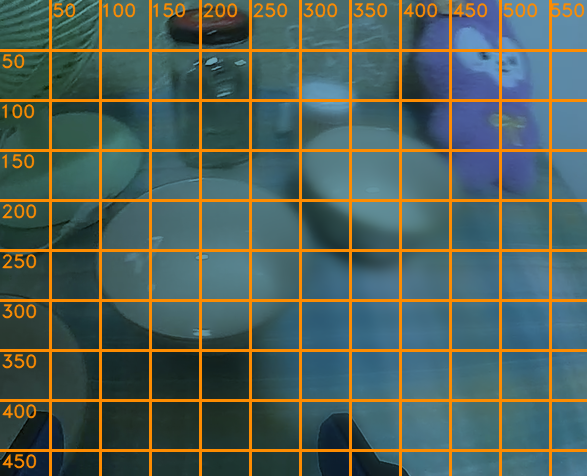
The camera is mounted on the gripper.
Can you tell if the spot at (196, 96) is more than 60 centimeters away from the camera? No
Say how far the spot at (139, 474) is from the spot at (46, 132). 30.9 centimeters
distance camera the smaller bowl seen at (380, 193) 37.1 centimeters
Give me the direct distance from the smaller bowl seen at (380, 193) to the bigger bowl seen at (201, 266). 16.2 centimeters
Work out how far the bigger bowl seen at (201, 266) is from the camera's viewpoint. 30.1 centimeters
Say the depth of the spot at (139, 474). 22.0 centimeters
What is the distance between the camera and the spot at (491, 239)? 39.6 centimeters
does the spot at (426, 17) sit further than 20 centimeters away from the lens Yes
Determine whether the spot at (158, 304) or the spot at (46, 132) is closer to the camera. The spot at (158, 304)
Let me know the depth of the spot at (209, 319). 28.9 centimeters
